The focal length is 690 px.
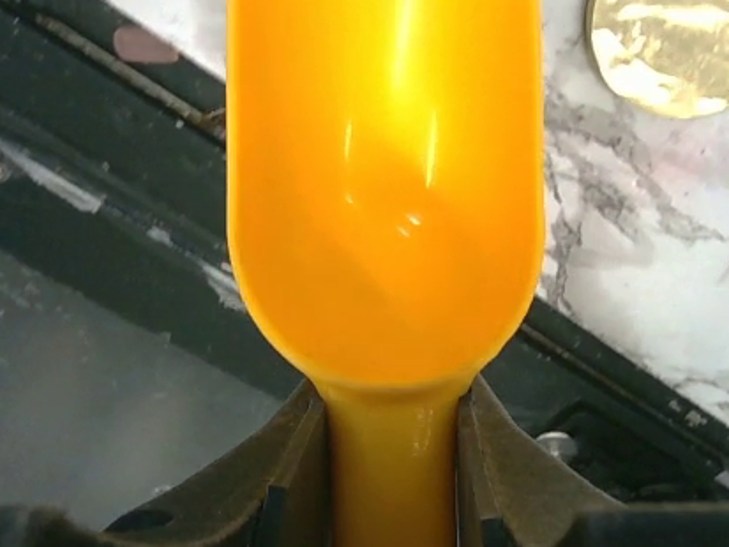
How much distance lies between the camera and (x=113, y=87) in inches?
12.96

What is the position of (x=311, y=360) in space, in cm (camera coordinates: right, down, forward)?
(-0.9, 1.5, 12.2)

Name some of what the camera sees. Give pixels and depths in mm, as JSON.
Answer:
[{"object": "jar", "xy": [698, 2], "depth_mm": 257}, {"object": "yellow-orange scoop", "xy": [385, 129], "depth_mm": 143}]

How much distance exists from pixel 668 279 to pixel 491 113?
242mm

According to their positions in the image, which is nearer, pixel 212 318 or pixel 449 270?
pixel 449 270

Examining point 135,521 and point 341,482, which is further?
point 341,482

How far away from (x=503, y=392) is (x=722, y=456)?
0.471ft

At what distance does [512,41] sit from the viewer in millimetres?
133

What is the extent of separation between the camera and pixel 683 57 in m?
0.27

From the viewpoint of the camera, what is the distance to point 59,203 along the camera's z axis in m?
0.36

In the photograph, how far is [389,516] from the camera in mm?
119

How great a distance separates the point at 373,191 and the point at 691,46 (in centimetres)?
19.2

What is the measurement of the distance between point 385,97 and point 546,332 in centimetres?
25.8

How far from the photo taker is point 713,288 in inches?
13.24

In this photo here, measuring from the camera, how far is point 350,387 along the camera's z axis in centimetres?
11.9

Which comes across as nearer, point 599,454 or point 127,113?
point 127,113

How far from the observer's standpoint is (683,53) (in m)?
0.27

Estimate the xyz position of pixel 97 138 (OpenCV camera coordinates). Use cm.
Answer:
(-12.6, -6.4, 34.3)
